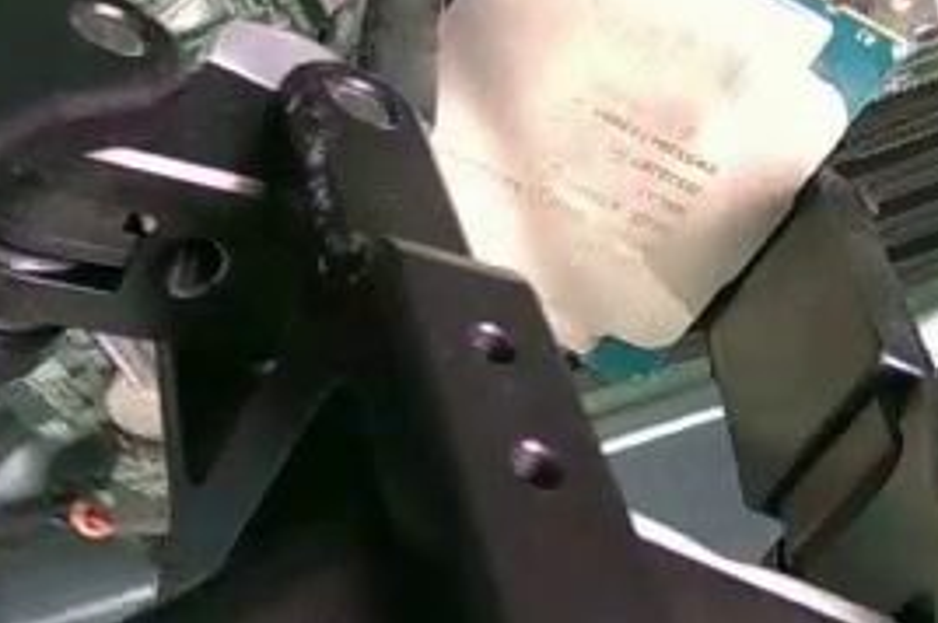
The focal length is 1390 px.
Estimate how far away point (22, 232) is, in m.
0.101
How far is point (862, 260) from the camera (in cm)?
13.8
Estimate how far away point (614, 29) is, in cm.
13.9
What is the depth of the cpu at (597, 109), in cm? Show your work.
Physical span ≈ 4.2 cm
Endpoints: (441, 16), (780, 219)
Span in pixels = sqrt((780 - 441)^2 + (219 - 16)^2) = 395 px
Distance from the camera = focal length * physical span / span in pixels = 1390 * 4.2 / 395 = 14.8 cm
